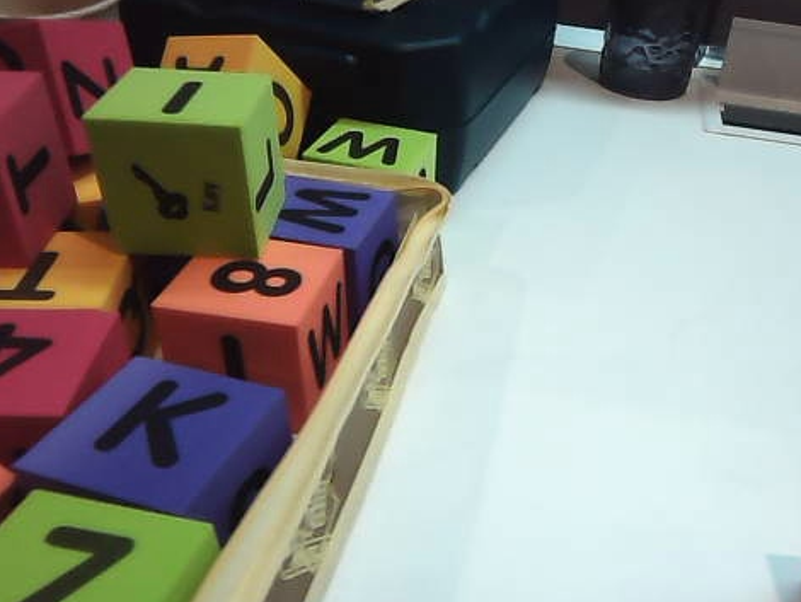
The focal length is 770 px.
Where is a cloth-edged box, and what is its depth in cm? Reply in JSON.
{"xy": [311, 502], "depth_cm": 21.2}
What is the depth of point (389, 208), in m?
0.321
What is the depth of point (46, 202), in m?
0.277
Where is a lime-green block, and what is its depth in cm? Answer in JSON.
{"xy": [184, 161], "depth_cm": 25.7}
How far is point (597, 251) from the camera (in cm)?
41.9
